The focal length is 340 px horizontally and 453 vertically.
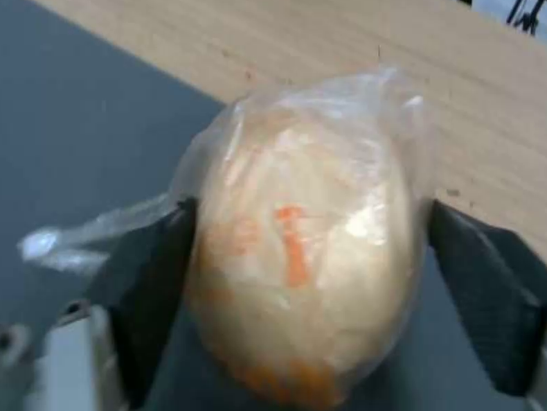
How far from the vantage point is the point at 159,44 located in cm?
20.8

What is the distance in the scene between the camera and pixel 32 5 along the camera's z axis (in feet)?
0.673

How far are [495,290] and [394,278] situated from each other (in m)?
0.027

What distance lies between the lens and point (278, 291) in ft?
0.322

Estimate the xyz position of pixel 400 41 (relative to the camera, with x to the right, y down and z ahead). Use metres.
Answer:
(0.100, -0.096, 0.260)

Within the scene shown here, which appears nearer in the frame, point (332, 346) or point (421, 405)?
point (332, 346)

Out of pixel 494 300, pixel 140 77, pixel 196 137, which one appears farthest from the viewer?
pixel 140 77

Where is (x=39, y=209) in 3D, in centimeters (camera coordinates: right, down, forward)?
(-9.2, 0.1, 13.7)

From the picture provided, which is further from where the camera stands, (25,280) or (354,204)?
(25,280)

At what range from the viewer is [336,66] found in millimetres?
227

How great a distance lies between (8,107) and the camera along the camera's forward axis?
0.162 metres

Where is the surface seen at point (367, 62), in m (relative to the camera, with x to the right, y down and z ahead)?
(0.066, -0.075, 0.236)

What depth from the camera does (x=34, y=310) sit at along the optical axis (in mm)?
117

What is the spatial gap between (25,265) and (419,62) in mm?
252

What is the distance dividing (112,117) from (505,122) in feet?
0.806

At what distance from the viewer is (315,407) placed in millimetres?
105

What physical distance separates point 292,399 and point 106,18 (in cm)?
20.1

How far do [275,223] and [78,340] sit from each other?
0.177 ft

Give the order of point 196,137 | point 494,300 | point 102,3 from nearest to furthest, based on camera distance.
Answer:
point 494,300 < point 196,137 < point 102,3

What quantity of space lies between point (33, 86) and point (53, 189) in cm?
5.5

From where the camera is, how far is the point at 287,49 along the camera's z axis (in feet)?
0.746

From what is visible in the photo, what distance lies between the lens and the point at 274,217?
103 mm
